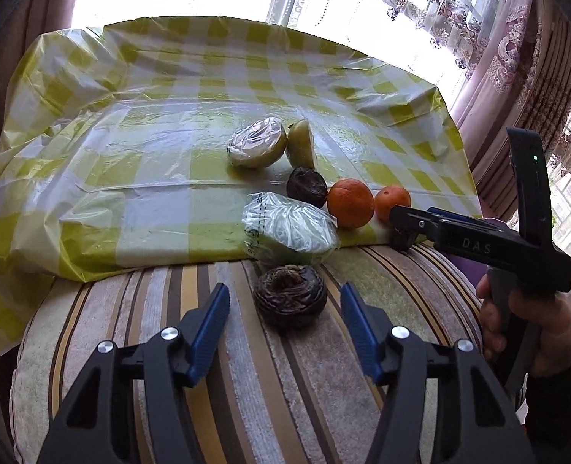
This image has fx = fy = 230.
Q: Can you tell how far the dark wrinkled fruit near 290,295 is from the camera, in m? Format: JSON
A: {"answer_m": 0.112}
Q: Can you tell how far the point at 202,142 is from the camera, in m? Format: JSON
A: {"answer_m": 0.251}
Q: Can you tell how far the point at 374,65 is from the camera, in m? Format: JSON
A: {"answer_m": 0.551}
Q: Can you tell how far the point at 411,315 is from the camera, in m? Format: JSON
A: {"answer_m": 0.135}
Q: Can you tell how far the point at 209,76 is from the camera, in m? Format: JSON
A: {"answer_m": 0.436}
